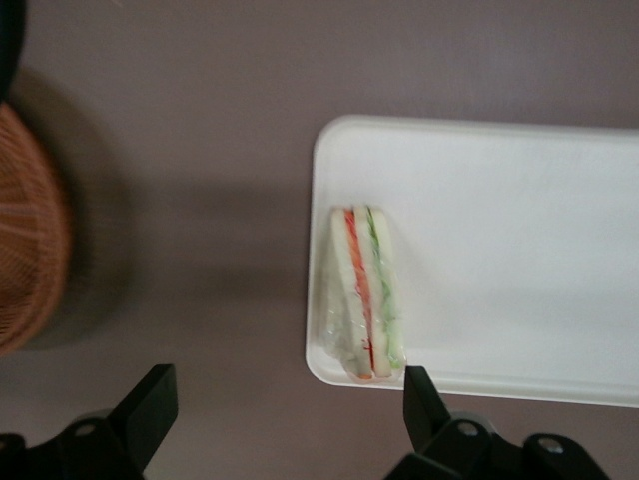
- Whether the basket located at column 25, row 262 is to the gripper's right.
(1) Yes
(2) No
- (2) No
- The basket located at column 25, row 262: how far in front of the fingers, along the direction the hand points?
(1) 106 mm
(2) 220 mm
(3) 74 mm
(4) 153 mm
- (2) 220 mm
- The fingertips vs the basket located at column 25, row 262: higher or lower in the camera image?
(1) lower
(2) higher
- (1) lower
